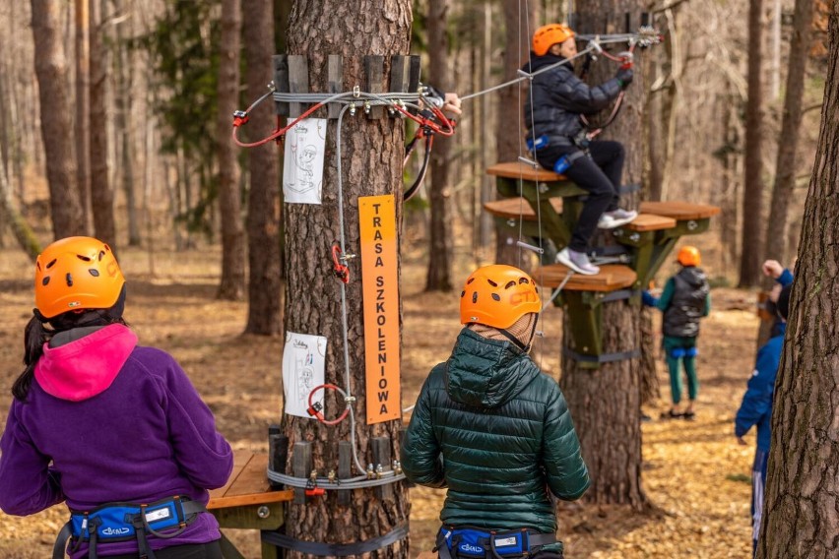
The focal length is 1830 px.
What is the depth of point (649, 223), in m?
13.07
